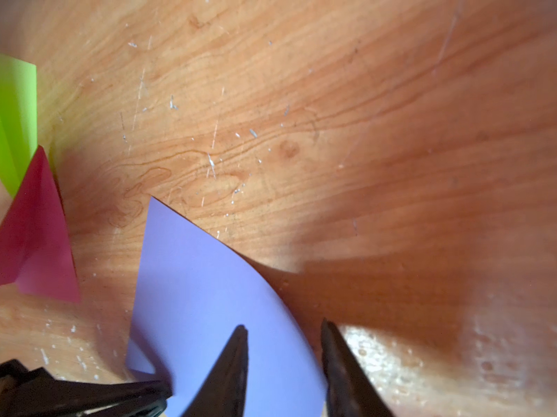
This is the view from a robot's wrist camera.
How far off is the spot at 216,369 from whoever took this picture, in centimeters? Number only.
7.2
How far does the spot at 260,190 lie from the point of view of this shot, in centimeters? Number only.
11.7
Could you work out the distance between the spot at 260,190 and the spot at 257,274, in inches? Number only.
1.6
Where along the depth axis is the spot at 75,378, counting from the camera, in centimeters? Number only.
25.4
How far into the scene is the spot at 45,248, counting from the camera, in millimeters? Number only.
251
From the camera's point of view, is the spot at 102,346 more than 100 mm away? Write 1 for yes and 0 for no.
1
